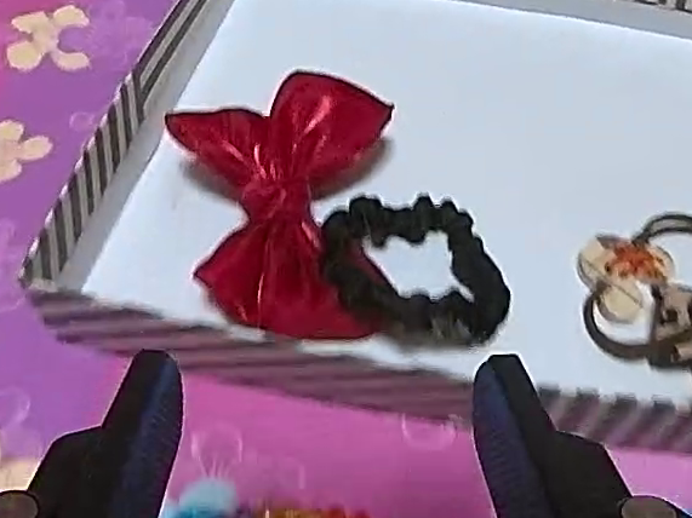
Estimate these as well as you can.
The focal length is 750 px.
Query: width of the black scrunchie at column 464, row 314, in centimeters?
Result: ~5.9 centimeters.
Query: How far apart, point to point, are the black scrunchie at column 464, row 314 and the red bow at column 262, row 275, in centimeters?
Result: ~6.6 centimeters.
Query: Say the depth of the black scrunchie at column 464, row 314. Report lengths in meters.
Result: ~0.228 meters.
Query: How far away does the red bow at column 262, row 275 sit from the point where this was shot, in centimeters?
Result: ~24.1 centimeters.
